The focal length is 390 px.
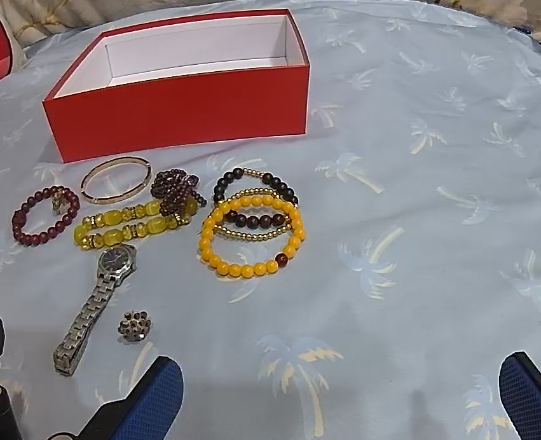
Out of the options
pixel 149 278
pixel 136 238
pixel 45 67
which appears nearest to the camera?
pixel 149 278

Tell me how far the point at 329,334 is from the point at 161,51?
1.267ft

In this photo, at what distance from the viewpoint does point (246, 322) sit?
0.21 metres

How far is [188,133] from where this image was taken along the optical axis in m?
0.32

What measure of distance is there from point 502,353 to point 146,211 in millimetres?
244

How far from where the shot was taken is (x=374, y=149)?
1.037ft

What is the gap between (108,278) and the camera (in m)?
0.23

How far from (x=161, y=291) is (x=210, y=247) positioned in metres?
0.04

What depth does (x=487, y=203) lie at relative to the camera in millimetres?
266

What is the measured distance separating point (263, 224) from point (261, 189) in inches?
1.37

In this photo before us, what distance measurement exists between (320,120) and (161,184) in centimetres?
15.6

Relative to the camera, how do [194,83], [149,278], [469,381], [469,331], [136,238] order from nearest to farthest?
[469,381] → [469,331] → [149,278] → [136,238] → [194,83]

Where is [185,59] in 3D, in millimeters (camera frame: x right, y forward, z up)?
(-106, 437, 190)

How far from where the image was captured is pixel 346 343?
0.19 meters

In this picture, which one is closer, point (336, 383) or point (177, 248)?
point (336, 383)

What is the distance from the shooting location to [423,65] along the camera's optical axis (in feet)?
1.44

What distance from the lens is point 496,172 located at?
29.4 cm

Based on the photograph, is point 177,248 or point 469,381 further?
point 177,248

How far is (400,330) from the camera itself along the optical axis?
19.5cm

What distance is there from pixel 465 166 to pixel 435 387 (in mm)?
199

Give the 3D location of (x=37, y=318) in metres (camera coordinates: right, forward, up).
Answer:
(-0.149, 0.212, -0.057)

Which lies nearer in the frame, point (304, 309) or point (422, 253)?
point (304, 309)

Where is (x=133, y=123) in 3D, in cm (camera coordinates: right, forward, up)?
(-11.6, 30.9, 8.0)
